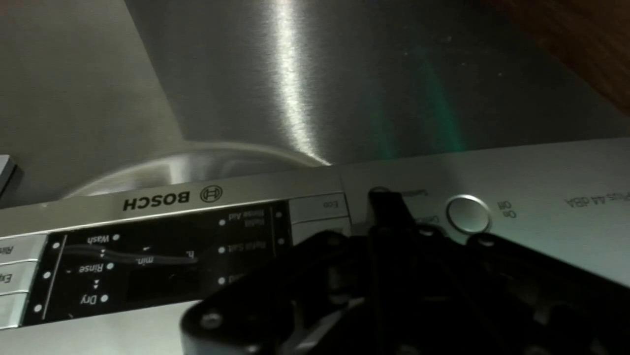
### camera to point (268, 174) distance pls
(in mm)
~198 millimeters

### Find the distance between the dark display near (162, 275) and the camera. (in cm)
~16.6 centimeters

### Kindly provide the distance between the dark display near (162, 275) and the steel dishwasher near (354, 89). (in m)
~0.191 meters

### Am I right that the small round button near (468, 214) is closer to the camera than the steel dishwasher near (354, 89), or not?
Yes

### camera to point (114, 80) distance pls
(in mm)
~308 millimeters

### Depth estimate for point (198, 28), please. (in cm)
~37.1 centimeters

